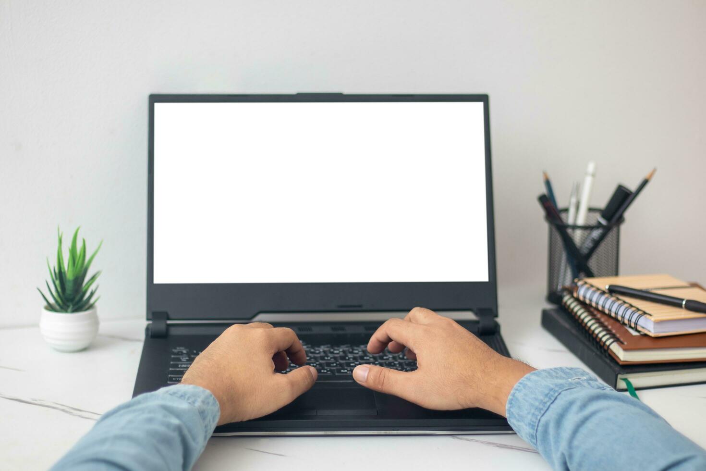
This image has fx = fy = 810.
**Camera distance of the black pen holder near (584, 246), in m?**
0.957 m

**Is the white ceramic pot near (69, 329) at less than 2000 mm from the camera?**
yes

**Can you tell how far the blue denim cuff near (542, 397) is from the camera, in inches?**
25.9 in

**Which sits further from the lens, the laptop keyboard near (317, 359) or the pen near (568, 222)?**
the pen

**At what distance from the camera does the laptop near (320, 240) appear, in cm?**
86.2 cm

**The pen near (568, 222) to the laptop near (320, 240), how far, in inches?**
12.6 in

